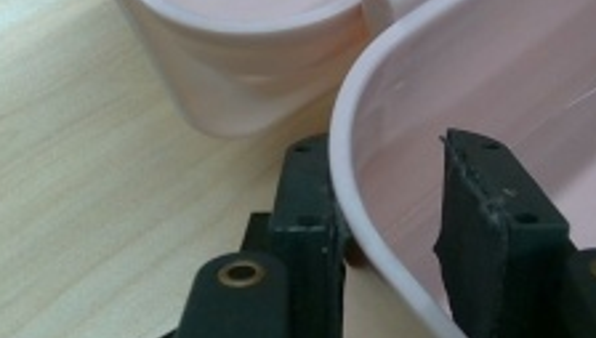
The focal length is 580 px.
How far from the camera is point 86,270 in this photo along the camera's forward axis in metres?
0.205

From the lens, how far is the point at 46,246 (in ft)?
0.685

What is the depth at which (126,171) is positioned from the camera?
0.219m

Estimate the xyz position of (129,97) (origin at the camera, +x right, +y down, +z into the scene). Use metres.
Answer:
(-0.066, -0.028, 0.232)

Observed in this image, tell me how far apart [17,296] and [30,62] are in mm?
94

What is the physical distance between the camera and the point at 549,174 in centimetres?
21.4

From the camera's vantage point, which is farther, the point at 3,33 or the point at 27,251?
the point at 3,33

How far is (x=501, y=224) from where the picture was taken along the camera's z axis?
2.99 inches

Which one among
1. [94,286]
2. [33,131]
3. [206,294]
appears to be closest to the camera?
[206,294]

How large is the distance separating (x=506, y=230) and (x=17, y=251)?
0.603ft

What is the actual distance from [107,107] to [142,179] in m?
0.035

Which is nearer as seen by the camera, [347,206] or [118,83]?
[347,206]

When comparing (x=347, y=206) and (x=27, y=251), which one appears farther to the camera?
(x=27, y=251)

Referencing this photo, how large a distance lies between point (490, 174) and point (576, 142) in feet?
0.506

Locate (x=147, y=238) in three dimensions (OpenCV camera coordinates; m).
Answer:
(-0.052, 0.024, 0.208)

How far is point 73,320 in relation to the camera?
0.650 feet

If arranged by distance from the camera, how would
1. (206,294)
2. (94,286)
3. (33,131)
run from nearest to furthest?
(206,294) < (94,286) < (33,131)

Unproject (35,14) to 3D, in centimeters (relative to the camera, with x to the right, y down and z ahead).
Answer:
(-11.0, -6.5, 25.0)

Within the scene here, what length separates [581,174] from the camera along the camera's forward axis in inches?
8.44

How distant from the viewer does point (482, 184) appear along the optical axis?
0.278 feet

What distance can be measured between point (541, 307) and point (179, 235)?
15.2 centimetres

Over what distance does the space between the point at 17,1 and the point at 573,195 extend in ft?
0.793

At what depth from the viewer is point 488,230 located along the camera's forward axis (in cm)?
7.9
